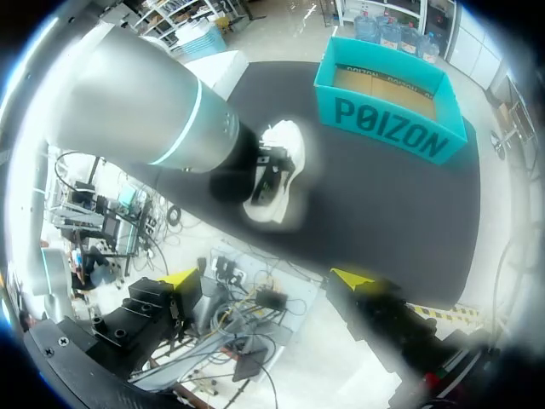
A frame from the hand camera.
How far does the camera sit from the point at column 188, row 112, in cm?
Its depth is about 11.5 cm.
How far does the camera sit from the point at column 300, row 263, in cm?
Its depth is about 43.1 cm.
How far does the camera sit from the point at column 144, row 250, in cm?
Its depth is about 164.7 cm.
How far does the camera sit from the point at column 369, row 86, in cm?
Its depth is about 43.0 cm.
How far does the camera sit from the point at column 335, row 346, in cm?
Its depth is about 92.5 cm.
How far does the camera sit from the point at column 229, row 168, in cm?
Its depth is about 23.2 cm.
